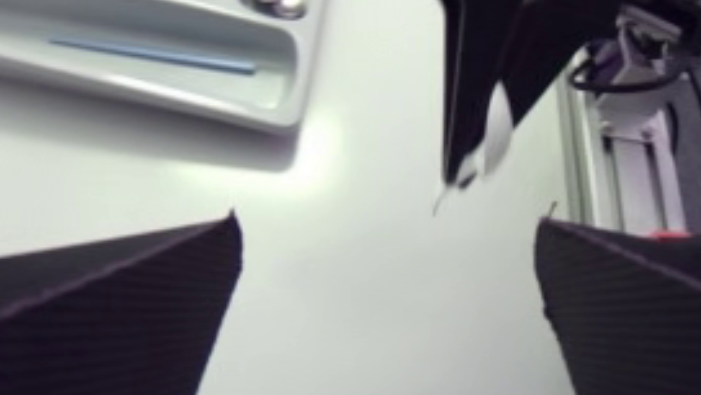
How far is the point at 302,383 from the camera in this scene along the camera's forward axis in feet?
1.16

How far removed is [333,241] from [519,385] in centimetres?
16.0

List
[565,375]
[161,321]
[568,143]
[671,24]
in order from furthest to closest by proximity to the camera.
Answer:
[568,143], [565,375], [671,24], [161,321]

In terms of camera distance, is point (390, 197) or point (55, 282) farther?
point (390, 197)

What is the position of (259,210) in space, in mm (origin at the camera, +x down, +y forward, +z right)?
(10, 398, -62)

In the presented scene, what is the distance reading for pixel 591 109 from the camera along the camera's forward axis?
16.75 inches

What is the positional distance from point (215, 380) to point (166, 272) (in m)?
0.29

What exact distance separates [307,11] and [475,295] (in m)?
0.25

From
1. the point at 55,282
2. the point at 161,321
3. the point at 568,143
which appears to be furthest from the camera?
the point at 568,143

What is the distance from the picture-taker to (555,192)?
437 millimetres

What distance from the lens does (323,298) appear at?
379 mm

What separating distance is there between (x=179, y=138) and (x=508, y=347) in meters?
0.27

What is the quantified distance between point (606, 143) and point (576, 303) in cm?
37.4

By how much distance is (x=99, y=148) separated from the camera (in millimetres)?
397

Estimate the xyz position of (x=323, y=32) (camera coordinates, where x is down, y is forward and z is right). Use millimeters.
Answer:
(-136, 472, -23)

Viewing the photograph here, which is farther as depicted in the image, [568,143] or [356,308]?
[568,143]

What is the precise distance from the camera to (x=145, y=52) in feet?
1.41

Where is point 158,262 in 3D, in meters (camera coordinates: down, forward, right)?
(0.010, 0.078, -0.026)

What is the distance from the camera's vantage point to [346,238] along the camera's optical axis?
1.307 feet

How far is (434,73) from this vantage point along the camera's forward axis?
1.541 ft

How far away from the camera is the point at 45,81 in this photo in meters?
0.40

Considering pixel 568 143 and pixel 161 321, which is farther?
pixel 568 143

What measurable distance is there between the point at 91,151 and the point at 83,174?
1.9 cm
